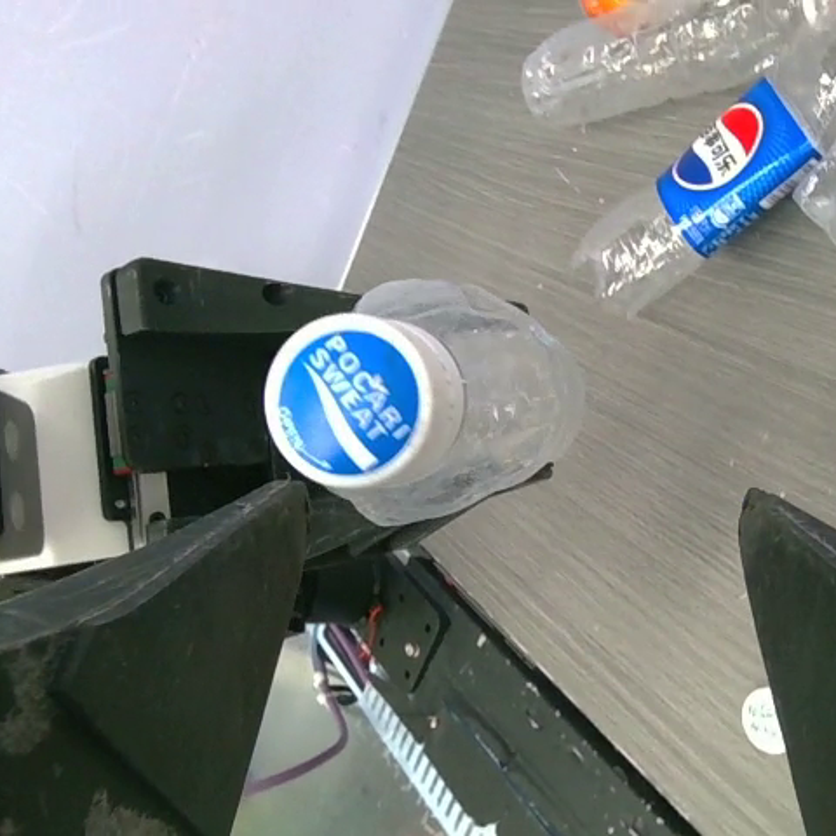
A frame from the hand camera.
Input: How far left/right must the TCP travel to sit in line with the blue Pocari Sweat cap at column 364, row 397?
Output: left by 0.024 m
